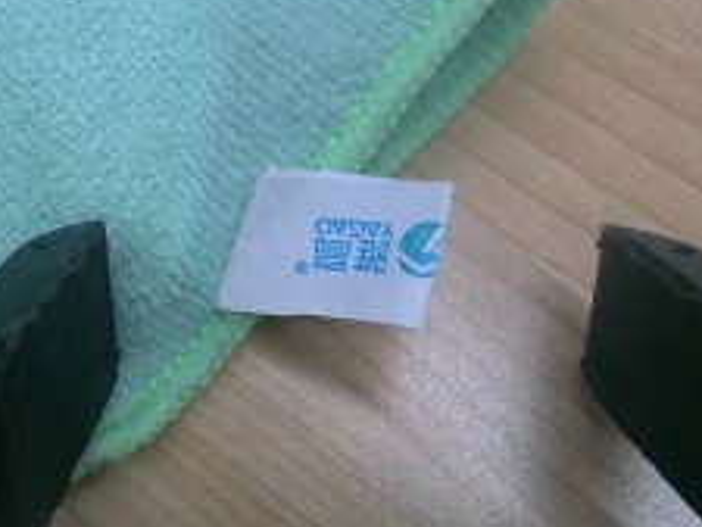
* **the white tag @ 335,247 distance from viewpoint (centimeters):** 9.0
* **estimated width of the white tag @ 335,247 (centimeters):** 2.7
